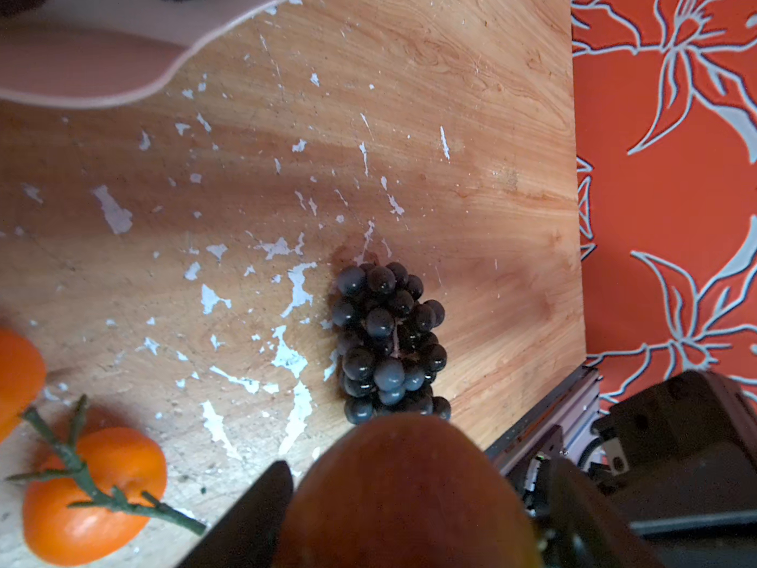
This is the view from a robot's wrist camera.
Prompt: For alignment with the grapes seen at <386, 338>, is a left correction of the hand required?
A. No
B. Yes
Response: B

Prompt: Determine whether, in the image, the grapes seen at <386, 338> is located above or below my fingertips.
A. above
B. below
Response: A

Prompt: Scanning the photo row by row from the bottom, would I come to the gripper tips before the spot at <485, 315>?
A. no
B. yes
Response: B

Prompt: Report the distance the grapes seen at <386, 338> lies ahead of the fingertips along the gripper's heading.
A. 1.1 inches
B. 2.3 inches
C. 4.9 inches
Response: C

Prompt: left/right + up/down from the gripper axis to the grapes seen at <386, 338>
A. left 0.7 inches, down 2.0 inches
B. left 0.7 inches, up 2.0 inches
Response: A

